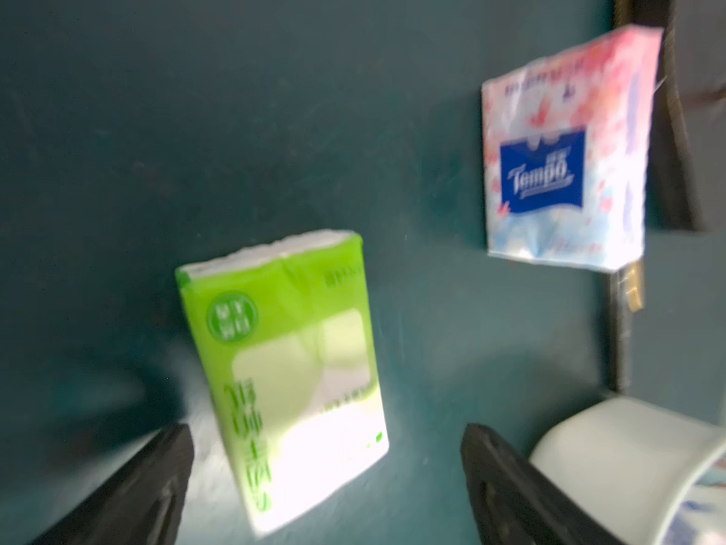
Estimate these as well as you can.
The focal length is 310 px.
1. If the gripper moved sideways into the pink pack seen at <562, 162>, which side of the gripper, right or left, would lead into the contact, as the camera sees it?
Right.
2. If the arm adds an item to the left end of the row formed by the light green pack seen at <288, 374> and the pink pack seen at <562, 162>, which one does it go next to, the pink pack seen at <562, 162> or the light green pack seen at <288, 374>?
The light green pack.
